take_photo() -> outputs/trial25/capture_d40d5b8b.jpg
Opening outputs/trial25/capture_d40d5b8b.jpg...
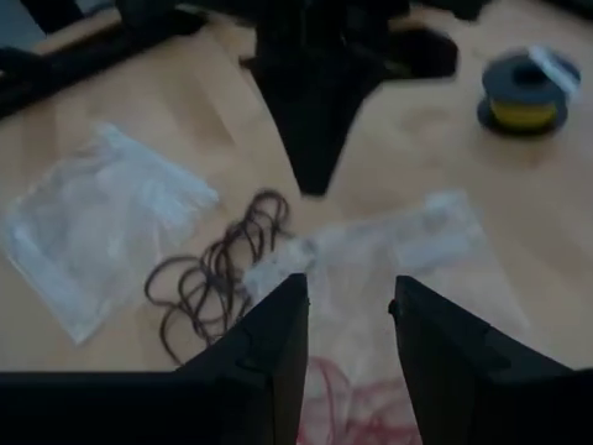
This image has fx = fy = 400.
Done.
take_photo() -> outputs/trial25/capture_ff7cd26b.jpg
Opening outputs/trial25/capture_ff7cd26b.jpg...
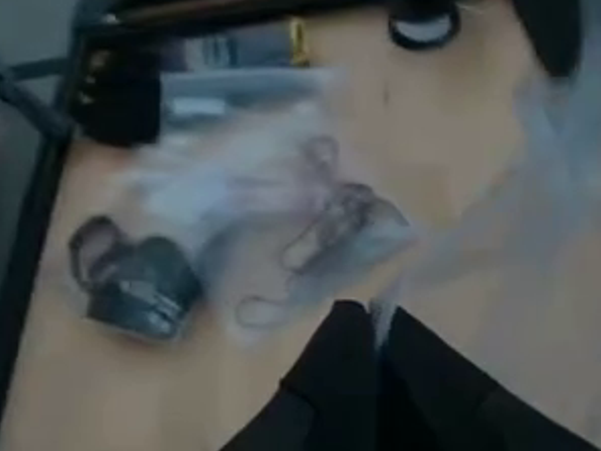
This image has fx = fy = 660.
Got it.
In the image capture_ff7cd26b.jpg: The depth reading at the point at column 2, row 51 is 196.3 centimetres.
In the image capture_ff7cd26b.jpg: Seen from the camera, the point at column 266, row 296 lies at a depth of 49.3 centimetres.
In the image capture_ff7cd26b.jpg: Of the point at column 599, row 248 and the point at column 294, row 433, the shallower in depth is the point at column 294, row 433.
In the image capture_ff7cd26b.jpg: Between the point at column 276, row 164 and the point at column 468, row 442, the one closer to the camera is the point at column 468, row 442.
